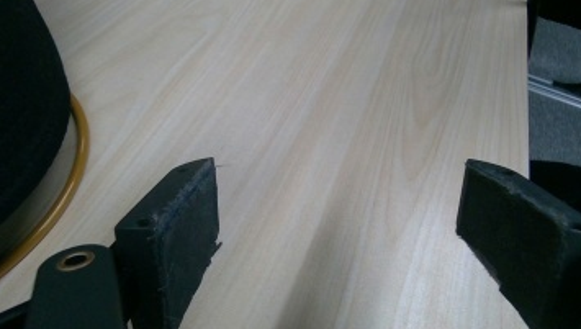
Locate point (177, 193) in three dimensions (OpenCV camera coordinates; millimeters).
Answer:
(-25, 7, 81)

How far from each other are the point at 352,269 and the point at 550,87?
1.526 metres

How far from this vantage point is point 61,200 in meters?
0.171

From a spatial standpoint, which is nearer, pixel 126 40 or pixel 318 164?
pixel 318 164

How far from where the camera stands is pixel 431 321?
0.505 feet

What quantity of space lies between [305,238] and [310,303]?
0.099ft

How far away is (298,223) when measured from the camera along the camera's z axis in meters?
0.176

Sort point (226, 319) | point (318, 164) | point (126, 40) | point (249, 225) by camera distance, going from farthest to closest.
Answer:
1. point (126, 40)
2. point (318, 164)
3. point (249, 225)
4. point (226, 319)

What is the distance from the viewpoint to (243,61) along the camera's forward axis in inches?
9.43

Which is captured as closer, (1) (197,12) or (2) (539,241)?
(2) (539,241)

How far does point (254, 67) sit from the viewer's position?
0.778 feet

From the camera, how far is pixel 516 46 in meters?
0.278

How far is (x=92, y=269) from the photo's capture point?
0.213ft

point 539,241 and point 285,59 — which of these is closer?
point 539,241

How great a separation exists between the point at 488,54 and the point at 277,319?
0.821 feet

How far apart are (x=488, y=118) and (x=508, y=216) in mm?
177

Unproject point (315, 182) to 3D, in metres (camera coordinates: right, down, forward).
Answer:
(0.013, 0.010, 0.190)

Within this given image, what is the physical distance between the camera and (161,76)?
225mm

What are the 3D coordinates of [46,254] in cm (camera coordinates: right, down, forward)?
(-10.6, 3.9, 15.9)

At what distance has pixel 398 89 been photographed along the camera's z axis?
237mm

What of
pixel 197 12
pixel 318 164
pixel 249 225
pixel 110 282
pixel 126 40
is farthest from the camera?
pixel 197 12

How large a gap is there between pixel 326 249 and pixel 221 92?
116mm

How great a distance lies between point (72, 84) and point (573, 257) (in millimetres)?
246
